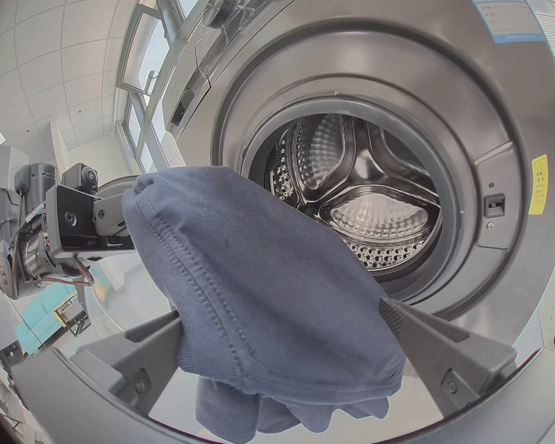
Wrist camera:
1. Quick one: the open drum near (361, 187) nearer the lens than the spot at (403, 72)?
nope
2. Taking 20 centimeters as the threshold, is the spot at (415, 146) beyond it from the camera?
nope
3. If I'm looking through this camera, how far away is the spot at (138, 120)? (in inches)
81.2 inches
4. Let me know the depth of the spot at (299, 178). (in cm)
57.8 centimeters
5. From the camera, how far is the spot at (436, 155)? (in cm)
11.1 centimeters
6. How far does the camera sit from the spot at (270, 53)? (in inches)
5.8 inches
